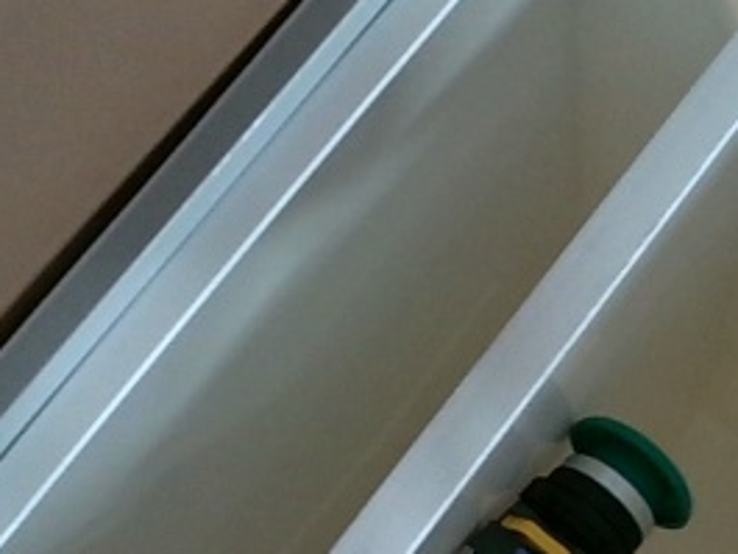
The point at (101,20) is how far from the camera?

7.8 inches

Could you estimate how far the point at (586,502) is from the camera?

9.9 inches

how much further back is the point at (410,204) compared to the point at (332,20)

1.5 inches

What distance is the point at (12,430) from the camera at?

8.2 inches

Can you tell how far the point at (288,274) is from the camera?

9.3 inches

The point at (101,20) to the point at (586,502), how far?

5.9 inches

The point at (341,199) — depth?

9.4 inches

